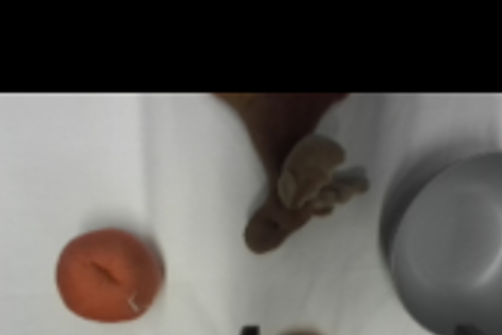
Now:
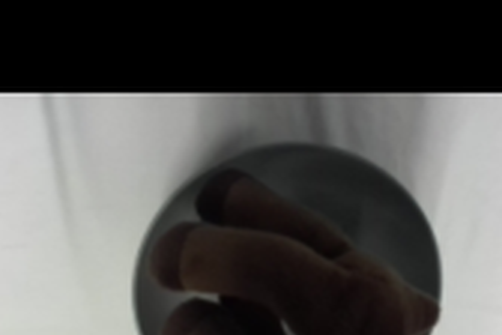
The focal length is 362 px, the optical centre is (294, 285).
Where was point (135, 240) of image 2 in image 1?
[363, 216]
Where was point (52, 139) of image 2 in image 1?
hidden
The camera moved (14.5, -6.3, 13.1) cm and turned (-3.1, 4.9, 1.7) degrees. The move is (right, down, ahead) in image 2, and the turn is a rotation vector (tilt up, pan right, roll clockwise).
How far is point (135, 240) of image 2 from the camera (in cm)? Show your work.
In image 1: (363, 216)
Lens distortion: small
With the camera's turn undone = (363, 216) rotated by (3.1, -4.9, -1.7) degrees = (330, 195)
Disparity in x = 330 - 135 = 195 px
Pixels from centre = 330 - 294 = 36 px
Depth = (focal length * move right - pixels from centre * move ahead) / disparity = (362 * 14.5 - 36 * 13.1) / 195 = (5249 - 471.6) / 195 = 4777.4 / 195 = 24.5 cm
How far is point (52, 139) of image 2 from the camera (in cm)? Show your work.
In image 1: hidden, so can't triangulate
Depth by eye: about 21.9 cm
